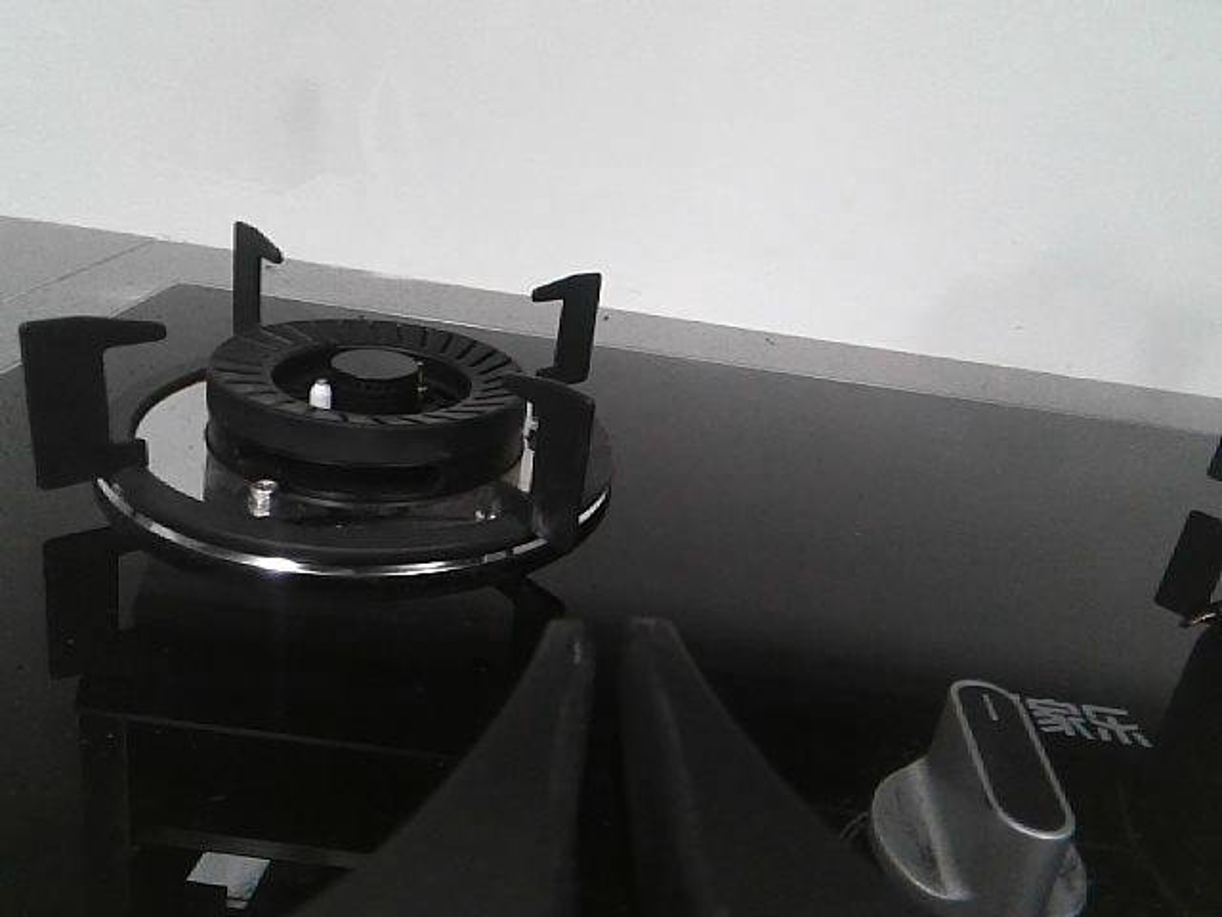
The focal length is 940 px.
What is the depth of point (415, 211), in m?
0.58
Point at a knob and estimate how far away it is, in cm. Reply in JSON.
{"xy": [993, 765], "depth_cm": 18.0}
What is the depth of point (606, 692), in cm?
24.4
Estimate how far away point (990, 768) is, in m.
0.18
